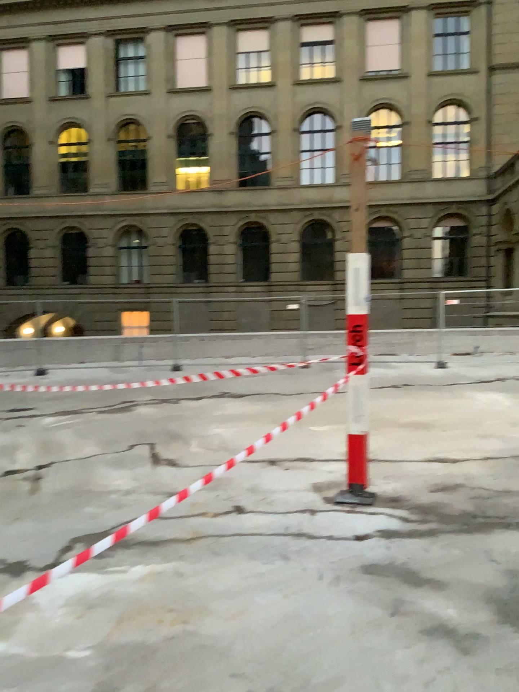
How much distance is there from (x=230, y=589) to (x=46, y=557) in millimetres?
1335

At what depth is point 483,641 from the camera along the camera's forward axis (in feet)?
8.65

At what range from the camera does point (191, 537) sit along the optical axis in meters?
3.97

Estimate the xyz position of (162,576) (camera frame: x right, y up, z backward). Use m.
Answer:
(-0.57, -1.41, -3.42)

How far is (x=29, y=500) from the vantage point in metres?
4.72

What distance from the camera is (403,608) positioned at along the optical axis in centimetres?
292

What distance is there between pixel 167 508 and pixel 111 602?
1437 millimetres

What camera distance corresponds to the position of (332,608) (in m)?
2.95

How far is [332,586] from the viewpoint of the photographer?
3184 mm

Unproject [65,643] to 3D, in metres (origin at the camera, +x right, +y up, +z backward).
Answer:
(-0.93, -1.46, -2.75)

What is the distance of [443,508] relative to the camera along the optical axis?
4375 millimetres

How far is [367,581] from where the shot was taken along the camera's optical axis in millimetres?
3230

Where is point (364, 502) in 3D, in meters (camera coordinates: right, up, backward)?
(0.84, -1.29, -4.52)

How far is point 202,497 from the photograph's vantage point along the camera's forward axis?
477 centimetres
